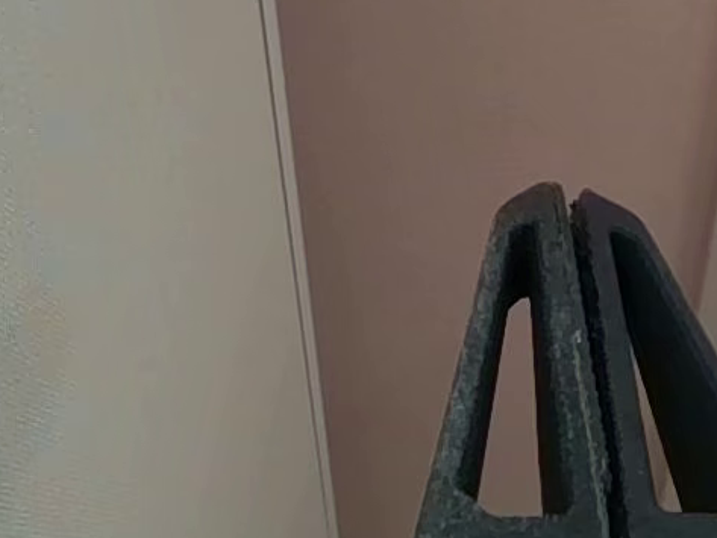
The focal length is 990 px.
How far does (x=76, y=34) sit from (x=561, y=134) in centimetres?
35.0

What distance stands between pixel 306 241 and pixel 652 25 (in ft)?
0.918

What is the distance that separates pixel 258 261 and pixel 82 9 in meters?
0.238

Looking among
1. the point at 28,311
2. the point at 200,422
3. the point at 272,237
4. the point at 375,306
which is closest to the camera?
the point at 28,311

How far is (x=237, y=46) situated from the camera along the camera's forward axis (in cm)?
50.3

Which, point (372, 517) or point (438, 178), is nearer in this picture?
point (438, 178)

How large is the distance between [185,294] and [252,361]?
4.54 inches

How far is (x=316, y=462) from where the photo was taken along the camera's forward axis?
0.726 m

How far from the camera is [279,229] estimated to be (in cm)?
60.2

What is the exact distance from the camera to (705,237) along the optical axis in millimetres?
629

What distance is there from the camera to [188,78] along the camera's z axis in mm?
441

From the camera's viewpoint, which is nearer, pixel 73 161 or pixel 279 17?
pixel 73 161

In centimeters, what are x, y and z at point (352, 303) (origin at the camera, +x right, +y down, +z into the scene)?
(-0.3, 2.6, 72.3)

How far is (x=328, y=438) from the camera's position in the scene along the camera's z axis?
815mm

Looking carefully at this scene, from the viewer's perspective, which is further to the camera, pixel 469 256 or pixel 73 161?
pixel 469 256

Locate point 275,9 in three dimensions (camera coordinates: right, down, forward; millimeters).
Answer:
(-46, -148, 572)

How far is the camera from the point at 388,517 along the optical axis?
864 millimetres

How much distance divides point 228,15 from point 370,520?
0.520m

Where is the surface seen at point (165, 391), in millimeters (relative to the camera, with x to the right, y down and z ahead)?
(-79, 52, 426)

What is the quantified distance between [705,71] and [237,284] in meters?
0.297

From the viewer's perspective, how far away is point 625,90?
581mm

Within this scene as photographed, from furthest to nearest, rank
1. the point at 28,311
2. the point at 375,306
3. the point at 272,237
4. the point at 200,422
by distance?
the point at 375,306, the point at 272,237, the point at 200,422, the point at 28,311

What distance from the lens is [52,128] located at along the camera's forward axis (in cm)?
32.4
